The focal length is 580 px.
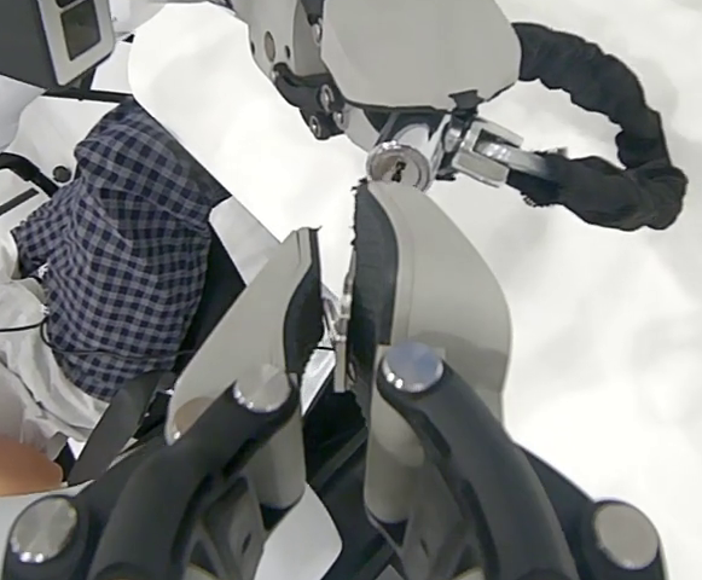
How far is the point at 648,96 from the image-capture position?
36.9 cm

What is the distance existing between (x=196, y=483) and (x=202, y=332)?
80.9 centimetres

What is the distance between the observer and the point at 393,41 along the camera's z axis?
0.171 meters

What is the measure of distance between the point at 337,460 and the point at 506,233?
1.988 feet

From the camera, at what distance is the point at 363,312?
0.368 feet

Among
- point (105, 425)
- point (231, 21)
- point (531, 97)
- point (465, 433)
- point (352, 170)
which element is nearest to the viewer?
point (465, 433)

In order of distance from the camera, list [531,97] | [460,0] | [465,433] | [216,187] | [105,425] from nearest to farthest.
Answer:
[465,433], [460,0], [531,97], [216,187], [105,425]

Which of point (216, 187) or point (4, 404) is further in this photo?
point (4, 404)

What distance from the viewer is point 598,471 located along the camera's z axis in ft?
1.433

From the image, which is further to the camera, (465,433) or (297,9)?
(297,9)

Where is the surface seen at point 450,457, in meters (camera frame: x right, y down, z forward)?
(0.012, 0.022, 0.078)

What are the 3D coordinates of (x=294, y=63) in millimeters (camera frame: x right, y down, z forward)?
(-23, -85, 208)

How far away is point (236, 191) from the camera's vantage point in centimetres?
61.4

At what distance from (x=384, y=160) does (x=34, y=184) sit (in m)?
1.039

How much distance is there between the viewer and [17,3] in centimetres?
17.9

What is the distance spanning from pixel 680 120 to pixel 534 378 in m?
0.216

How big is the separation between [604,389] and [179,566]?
1.351 ft

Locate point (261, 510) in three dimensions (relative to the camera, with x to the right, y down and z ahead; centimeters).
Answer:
(-1.4, 3.3, 9.0)

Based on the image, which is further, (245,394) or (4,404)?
(4,404)

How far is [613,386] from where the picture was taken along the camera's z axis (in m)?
0.420

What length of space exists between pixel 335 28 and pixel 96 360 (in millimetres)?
776

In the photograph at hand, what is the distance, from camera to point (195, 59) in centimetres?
62.3

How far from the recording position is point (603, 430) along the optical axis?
430mm
